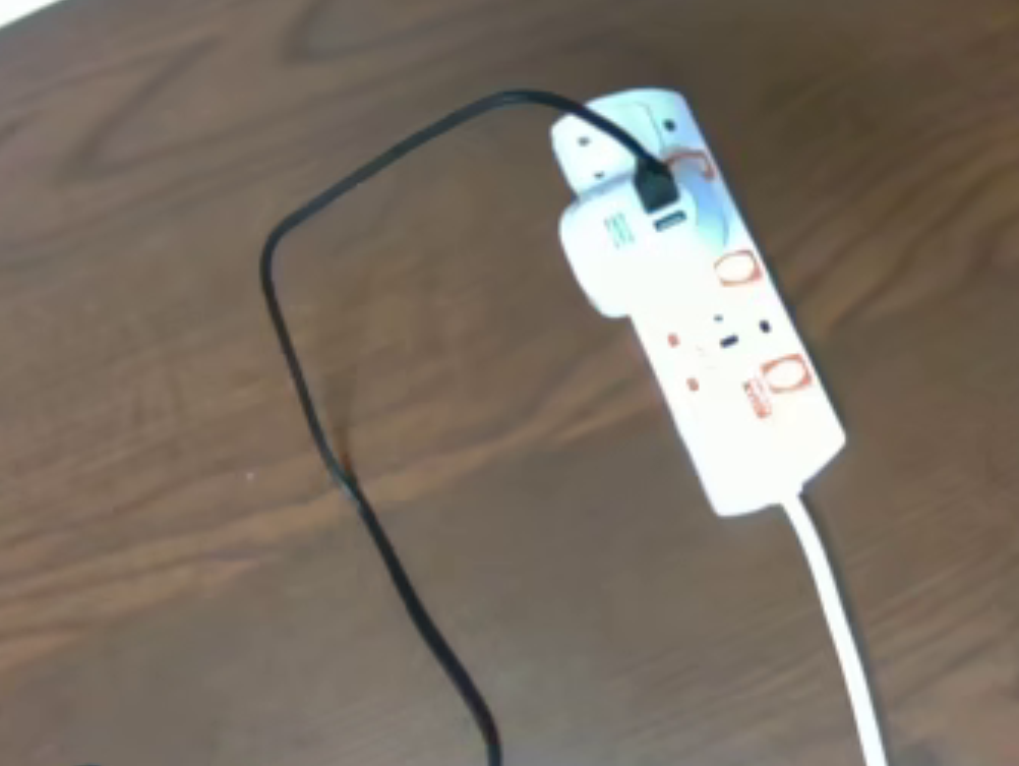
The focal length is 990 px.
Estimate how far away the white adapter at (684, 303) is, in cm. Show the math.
Physical span ≈ 6.4 cm
Edges: (636, 326), (763, 266)
Span in the image = √((763 − 636)² + (326 − 266)²) = 140 px
Distance from the camera = focal length × physical span / span in the image = 990 × 6.4 / 140 = 45.3 cm
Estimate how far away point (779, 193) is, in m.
0.478
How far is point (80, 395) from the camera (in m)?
0.506
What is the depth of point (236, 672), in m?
0.468
